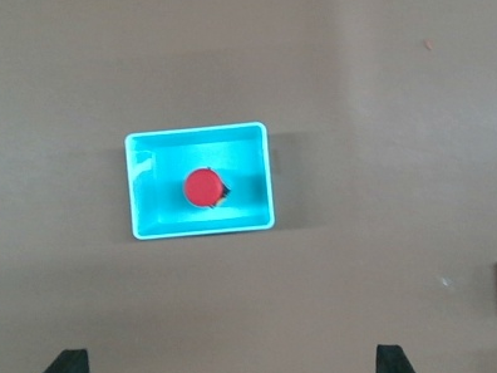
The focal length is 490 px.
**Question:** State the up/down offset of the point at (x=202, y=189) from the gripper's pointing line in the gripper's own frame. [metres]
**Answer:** 0.020 m up

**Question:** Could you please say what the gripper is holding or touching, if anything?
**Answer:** Nothing, as far as can be seen.

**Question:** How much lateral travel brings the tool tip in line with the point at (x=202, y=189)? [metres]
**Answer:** 0.054 m left

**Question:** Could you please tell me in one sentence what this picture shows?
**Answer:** The picture shows a bright blue rectangular tray with a round red-topped object inside it, resting on a plain greyish-brown surface.

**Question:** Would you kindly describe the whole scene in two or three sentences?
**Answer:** A camera looks down on a plain greyish-brown surface where a shallow, bright blue tray sits left of centre with a small red-topped object in it. Two dark shapes, probably the gripper's finger tips, poke in at the bottom edge. Another dark shape is partly visible at the right edge, and there are a few small marks or specks on the surface.

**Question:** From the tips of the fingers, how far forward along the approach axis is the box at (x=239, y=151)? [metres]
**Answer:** about 0.409 m

